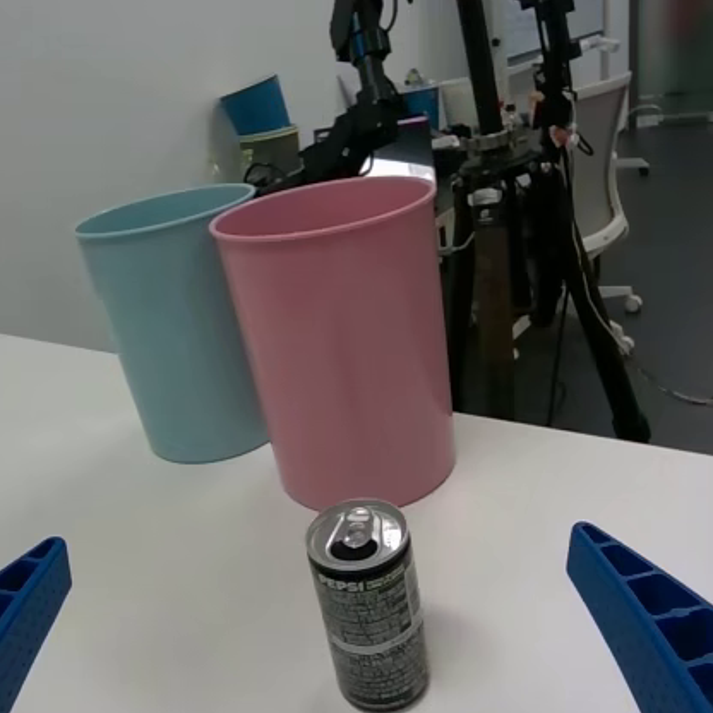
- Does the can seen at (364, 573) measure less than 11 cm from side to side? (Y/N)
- Y
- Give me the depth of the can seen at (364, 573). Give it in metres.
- 0.312 m
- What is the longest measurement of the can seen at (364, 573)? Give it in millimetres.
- 112 mm
